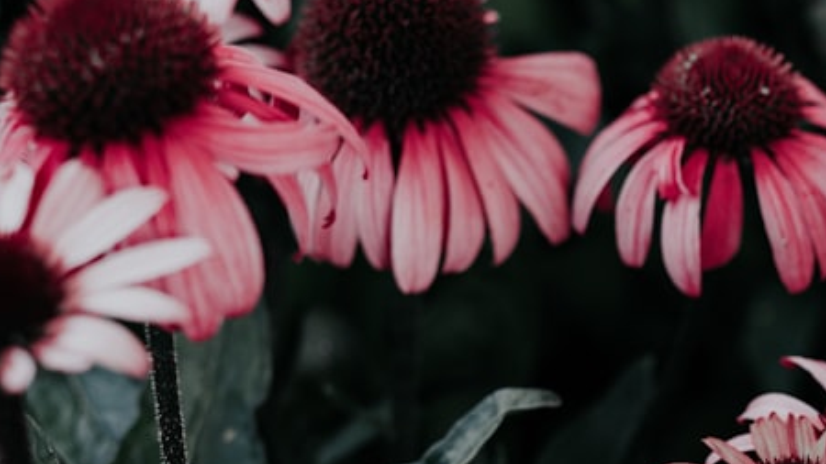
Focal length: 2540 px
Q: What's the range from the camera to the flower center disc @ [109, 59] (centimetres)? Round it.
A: Roughly 47 centimetres.
